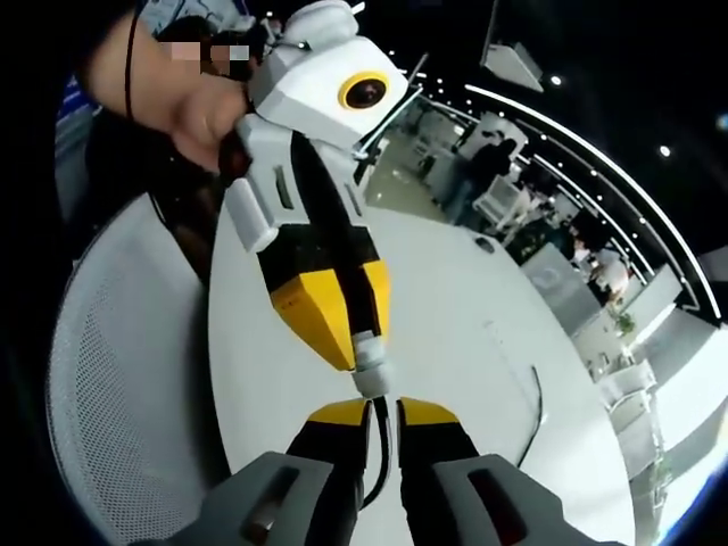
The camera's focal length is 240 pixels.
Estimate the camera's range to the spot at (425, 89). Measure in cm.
Around 361.4 cm

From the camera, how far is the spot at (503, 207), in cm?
Around 249.1 cm

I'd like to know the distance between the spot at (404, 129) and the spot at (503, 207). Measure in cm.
Around 298.0 cm

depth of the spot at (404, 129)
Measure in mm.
Around 4193 mm

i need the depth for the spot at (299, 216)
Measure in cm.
Around 10.0 cm

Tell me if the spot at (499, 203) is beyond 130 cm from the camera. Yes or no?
Yes

